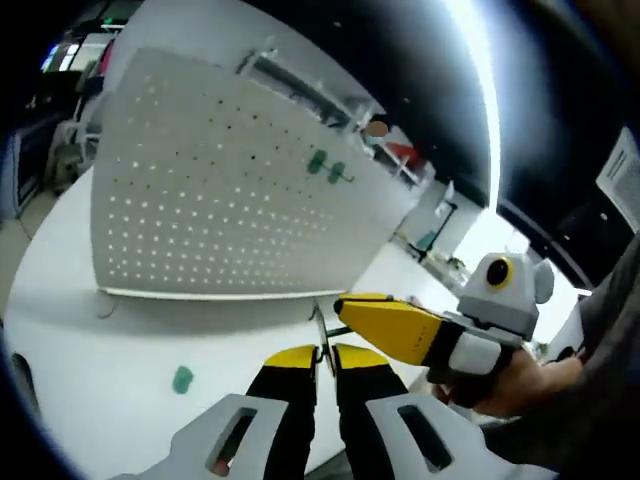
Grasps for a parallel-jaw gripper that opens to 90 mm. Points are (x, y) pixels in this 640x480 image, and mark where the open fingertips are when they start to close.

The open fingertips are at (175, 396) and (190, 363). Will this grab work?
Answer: Yes

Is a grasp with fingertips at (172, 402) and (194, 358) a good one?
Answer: Yes

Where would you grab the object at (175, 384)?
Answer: [[174, 394], [189, 364]]

